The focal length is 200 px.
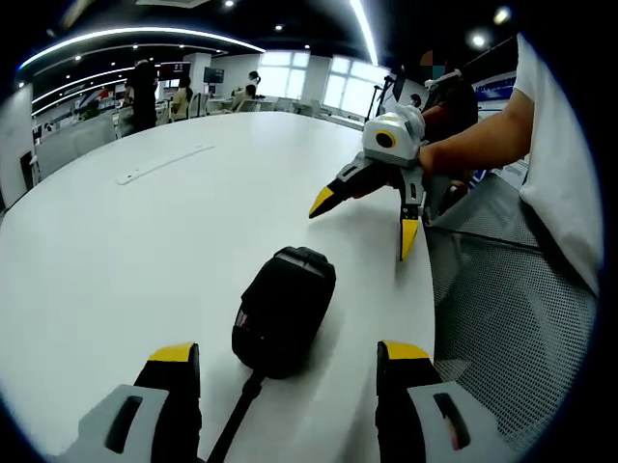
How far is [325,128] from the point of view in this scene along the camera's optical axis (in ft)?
3.186

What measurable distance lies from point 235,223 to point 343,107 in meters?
5.369

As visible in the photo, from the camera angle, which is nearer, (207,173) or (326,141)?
(207,173)

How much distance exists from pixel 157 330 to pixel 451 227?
480 mm

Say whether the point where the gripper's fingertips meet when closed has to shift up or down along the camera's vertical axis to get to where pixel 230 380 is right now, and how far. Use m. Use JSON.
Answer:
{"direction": "down", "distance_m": 0.043}

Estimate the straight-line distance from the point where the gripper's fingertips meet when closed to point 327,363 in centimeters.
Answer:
5.4

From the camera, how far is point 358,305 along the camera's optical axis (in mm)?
195

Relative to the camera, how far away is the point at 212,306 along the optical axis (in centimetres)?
16.7

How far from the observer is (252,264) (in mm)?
211

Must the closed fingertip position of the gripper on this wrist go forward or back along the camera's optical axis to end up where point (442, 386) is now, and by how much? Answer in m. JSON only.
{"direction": "back", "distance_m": 0.066}

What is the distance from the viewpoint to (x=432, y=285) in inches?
9.19

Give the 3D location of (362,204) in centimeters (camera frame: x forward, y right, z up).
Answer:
(35.5, 11.6, 7.2)

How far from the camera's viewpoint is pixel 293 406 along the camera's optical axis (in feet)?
0.379

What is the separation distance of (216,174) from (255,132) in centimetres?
40.4

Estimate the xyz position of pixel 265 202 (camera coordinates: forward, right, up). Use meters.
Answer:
(0.305, -0.051, 0.065)

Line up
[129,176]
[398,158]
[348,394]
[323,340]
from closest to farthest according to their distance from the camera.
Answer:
[348,394] < [323,340] < [398,158] < [129,176]

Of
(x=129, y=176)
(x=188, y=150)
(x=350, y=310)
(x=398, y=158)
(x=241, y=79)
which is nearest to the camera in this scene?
(x=350, y=310)

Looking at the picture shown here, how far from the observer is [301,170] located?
426 millimetres

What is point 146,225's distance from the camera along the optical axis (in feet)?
0.728

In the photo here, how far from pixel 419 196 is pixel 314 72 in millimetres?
5853

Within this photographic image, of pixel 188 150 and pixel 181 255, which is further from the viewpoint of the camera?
pixel 188 150

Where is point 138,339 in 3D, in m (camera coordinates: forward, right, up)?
(0.122, -0.138, -0.081)

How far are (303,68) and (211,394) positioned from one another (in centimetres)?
623.0

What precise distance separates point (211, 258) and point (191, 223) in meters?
0.073

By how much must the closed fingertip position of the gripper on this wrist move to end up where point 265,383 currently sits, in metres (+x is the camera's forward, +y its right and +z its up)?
(0.011, -0.029, -0.046)

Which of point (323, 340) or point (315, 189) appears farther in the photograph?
point (315, 189)

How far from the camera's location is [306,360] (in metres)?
0.147
